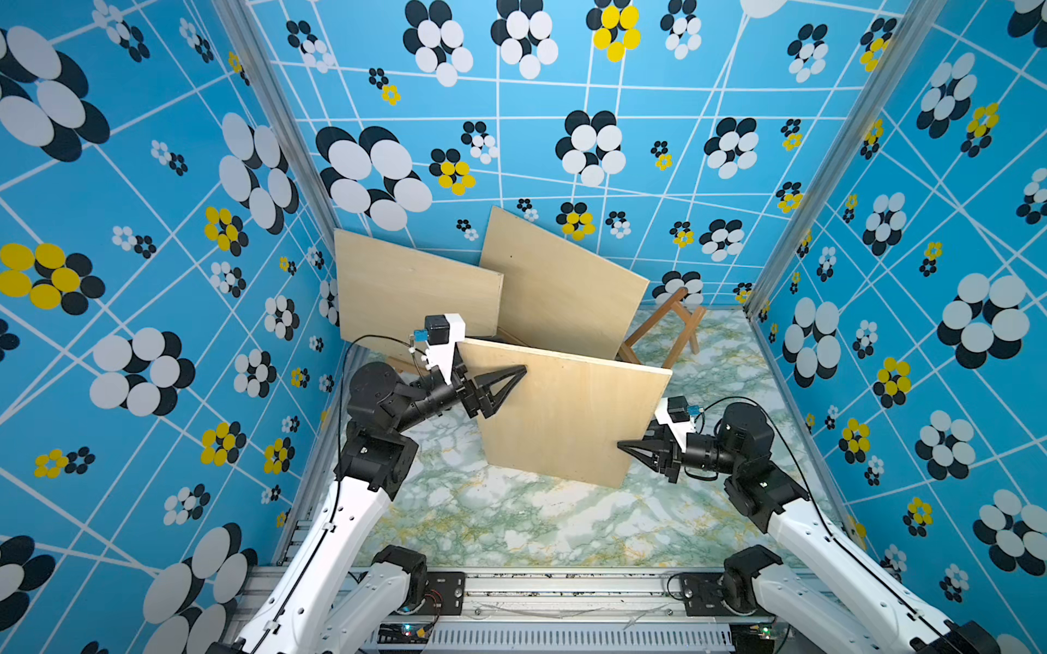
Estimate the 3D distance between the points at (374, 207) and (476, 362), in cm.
63.9
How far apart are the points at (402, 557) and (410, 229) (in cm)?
77.3
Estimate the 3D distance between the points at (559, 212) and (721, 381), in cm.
61.4
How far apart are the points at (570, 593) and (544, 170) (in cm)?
90.9
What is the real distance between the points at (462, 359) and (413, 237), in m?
0.622
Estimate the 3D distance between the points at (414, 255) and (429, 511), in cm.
55.9
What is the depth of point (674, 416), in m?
0.609
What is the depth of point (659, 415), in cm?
61.1
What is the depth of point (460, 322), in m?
0.521
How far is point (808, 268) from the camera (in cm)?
103.1
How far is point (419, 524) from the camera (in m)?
0.837
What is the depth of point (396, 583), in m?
0.614
